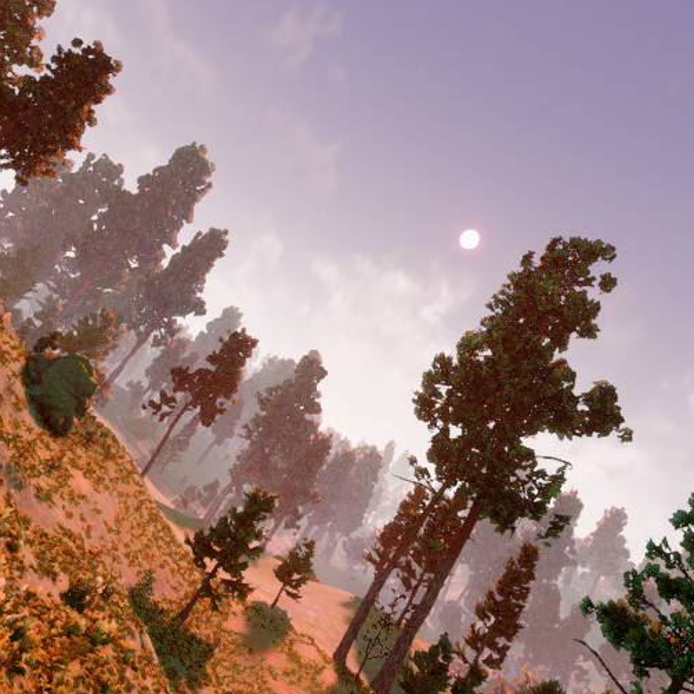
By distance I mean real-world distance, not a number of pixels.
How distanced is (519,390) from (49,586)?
34426 millimetres

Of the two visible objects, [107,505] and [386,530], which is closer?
[107,505]

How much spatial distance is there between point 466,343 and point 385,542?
1388 inches

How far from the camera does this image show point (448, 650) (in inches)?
1074

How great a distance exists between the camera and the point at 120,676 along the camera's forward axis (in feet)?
29.8

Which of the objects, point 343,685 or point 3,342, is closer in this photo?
point 3,342

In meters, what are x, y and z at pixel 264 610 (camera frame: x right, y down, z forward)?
(-6.30, 20.26, 32.38)

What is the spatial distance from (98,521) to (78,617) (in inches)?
529

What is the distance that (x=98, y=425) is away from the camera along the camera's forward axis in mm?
27422

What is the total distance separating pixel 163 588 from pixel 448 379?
27.0 meters

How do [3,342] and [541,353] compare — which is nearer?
[3,342]

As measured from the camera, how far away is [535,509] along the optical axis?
30.3m

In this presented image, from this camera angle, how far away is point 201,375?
5952 centimetres

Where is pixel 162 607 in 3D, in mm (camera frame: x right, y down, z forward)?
(-10514, 14924, 23869)

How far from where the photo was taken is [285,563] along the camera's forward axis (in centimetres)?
3669

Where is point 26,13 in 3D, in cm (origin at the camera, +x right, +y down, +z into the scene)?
(-3592, -3710, 5033)

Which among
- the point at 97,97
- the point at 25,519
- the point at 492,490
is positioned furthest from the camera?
the point at 97,97

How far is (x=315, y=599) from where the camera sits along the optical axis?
48734 mm

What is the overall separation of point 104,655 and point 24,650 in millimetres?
2932

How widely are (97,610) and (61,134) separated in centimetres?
4392

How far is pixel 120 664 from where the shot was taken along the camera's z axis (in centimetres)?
943

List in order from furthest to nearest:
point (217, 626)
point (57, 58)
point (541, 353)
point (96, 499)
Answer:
point (57, 58) → point (541, 353) → point (217, 626) → point (96, 499)

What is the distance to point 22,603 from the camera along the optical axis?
7902mm
